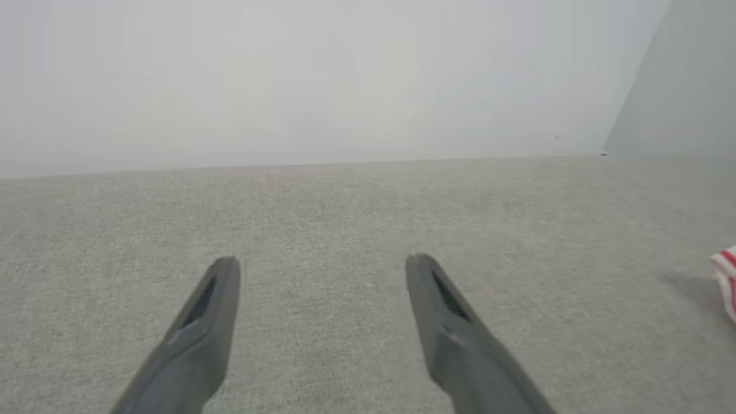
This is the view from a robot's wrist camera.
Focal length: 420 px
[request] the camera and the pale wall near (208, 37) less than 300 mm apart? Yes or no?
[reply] No.
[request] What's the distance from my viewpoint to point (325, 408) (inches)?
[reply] Somewhere near 6.6 in.
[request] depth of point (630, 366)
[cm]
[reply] I'd say 20.7 cm.
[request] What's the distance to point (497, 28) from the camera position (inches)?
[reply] 22.0 in, roughly.
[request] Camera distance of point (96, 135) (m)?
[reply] The depth is 0.447 m.
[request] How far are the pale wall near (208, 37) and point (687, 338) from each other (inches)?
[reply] The distance is about 18.7 in.
